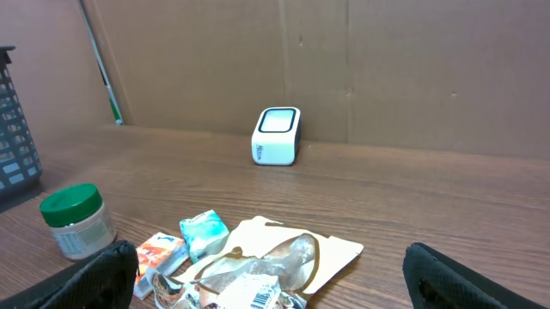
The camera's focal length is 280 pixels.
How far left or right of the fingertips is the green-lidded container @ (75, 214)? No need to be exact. Lining my fingers up with the green-lidded container @ (75, 214) takes a sideways move of 25 cm left.
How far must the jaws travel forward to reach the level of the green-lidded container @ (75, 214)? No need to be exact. The gripper's remaining advance to be level with the green-lidded container @ (75, 214) is 21 cm.
